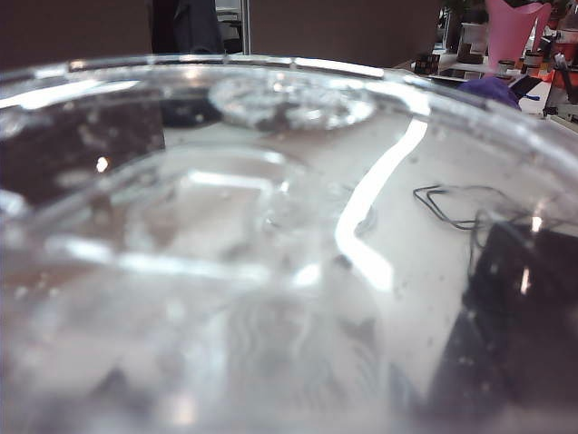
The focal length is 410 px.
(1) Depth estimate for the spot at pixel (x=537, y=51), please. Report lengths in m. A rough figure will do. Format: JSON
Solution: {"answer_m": 1.28}
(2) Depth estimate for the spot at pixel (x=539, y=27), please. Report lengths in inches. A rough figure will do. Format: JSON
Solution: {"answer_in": 50}
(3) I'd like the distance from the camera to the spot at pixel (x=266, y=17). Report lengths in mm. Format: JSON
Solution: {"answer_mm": 668}
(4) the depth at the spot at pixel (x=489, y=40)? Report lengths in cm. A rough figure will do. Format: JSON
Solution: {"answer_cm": 137}
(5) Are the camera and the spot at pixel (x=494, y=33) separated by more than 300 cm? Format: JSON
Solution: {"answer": false}
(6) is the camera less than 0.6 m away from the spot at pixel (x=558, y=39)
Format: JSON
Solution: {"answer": false}
